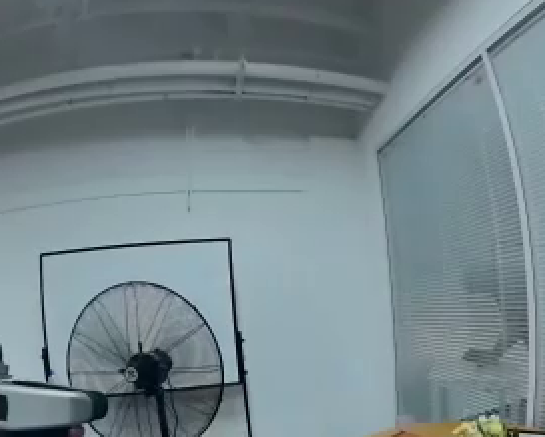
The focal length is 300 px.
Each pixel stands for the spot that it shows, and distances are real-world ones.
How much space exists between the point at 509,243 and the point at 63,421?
152.7 centimetres

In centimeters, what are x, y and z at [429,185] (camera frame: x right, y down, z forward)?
(92.7, -23.9, 173.4)

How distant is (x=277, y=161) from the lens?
256.8cm

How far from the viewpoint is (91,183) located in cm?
231.3

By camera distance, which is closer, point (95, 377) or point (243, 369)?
point (95, 377)

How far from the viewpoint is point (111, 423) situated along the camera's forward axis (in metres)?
1.201

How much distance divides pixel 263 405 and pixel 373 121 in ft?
7.792

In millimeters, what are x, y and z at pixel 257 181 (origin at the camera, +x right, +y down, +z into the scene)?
(-119, -293, 2486)

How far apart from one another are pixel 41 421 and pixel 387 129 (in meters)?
2.437

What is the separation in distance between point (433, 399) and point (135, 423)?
175.9 cm

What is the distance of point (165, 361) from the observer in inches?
51.28

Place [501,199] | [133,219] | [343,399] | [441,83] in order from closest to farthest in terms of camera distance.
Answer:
[501,199]
[441,83]
[343,399]
[133,219]

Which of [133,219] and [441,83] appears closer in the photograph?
[441,83]

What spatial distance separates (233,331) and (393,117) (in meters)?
1.864

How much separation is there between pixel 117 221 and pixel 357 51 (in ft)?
8.090

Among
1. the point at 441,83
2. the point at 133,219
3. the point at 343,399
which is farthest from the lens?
the point at 133,219

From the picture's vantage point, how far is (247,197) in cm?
243.0

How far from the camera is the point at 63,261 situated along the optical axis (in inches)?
71.48

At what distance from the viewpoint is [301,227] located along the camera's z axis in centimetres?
240.0

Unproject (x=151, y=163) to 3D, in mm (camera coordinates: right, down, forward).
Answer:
(-938, -455, 2426)

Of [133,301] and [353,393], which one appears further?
[353,393]

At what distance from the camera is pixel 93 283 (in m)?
1.800

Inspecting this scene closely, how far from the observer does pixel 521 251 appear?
1.046 m
